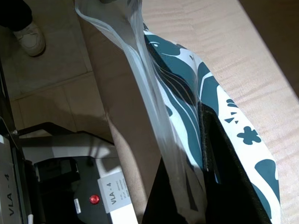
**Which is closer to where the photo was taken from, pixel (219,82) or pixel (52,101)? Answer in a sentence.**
Checking pixel (219,82) against pixel (52,101), the one with less depth is pixel (219,82).

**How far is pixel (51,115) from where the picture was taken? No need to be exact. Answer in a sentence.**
The range from the camera to pixel (51,115) is 1114 mm.

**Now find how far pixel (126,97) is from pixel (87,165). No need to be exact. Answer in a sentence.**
Measured point to point, pixel (87,165) and pixel (126,97) are 549 mm apart.

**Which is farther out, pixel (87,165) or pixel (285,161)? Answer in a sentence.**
Of pixel (87,165) and pixel (285,161), the more distant from the viewpoint is pixel (87,165).

